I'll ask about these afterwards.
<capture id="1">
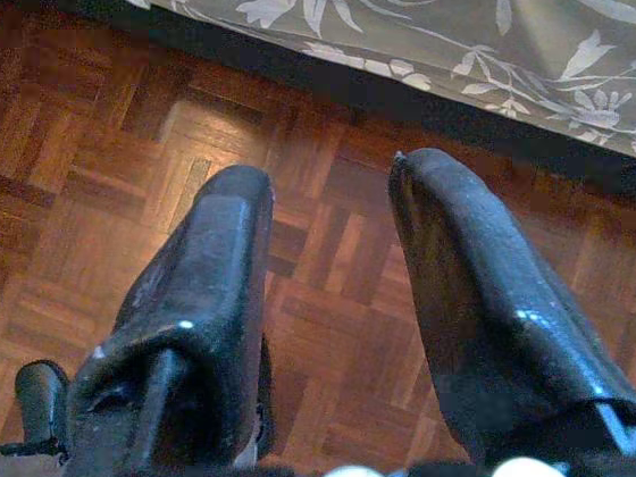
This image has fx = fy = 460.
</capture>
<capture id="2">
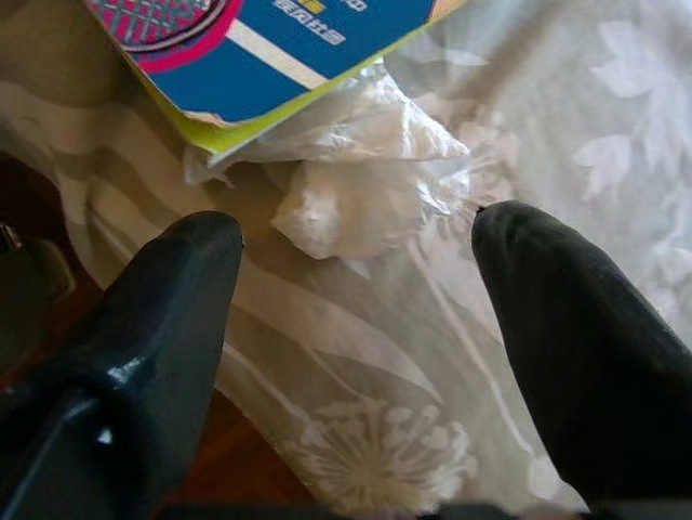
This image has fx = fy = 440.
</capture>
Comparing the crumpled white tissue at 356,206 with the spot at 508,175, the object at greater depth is the spot at 508,175.
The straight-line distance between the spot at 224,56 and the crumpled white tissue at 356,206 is 56 millimetres.
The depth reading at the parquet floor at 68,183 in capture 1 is 698 millimetres.
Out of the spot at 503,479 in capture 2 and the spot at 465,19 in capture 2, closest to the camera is the spot at 465,19 in capture 2.
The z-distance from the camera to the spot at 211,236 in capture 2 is 85 millimetres.
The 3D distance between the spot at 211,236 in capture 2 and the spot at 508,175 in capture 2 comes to 120 millimetres.
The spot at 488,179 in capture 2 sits 160 millimetres from the camera.
